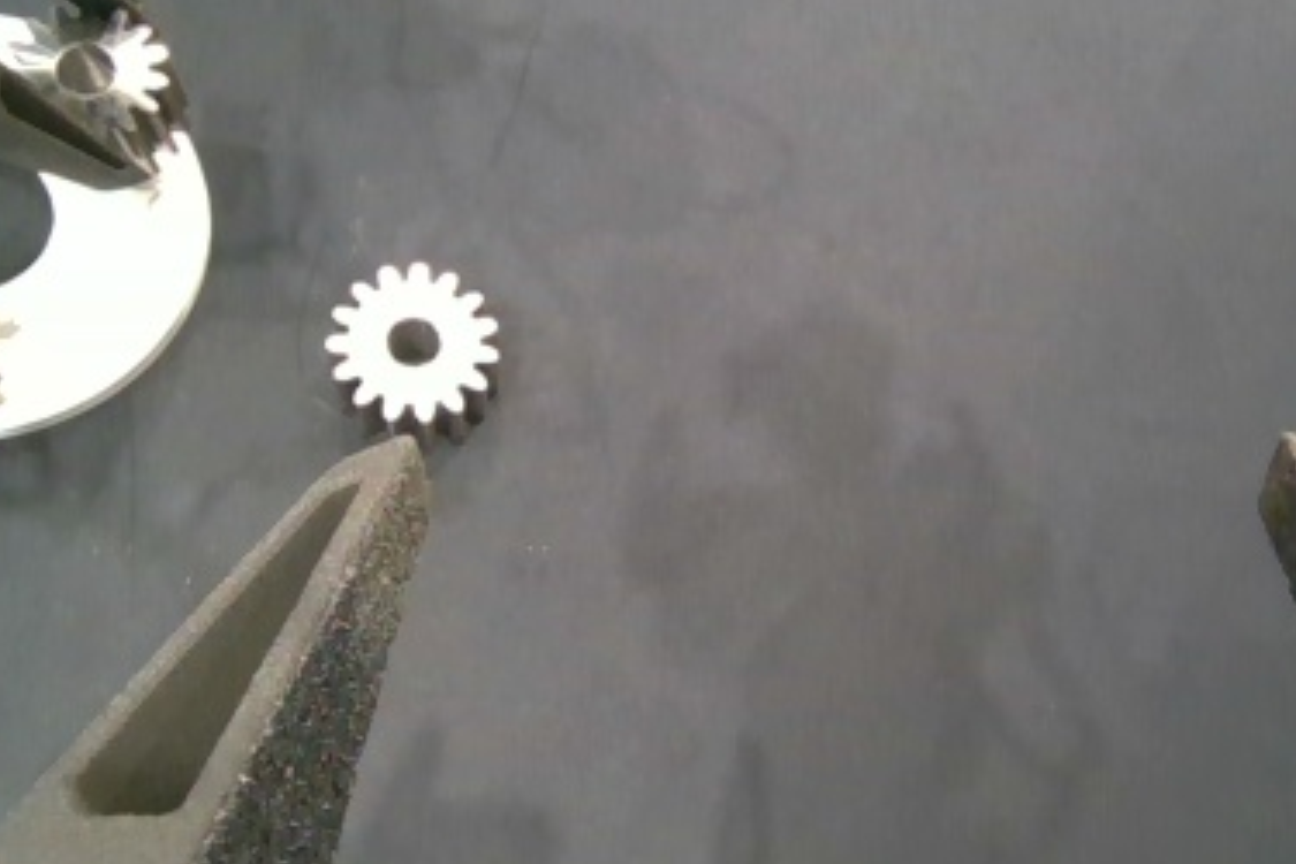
The width of the smaller gear @ x=91, y=60 is 46 mm.
Going straight from the white disc @ x=91, y=312 to the smaller gear @ x=91, y=60 covers 73 mm.
